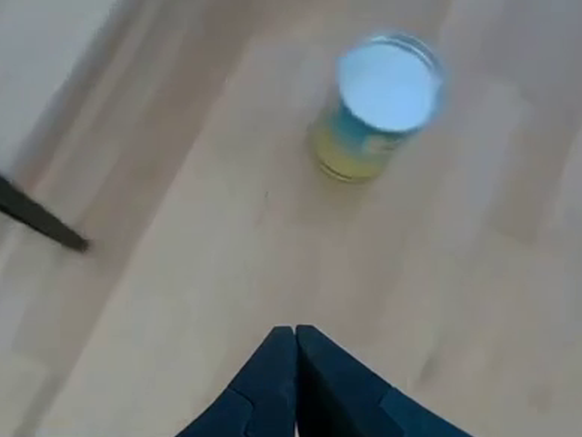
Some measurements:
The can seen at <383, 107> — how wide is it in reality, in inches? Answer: 2 inches
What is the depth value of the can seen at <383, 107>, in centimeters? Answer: 30 centimeters
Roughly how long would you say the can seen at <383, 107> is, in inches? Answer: 4 inches
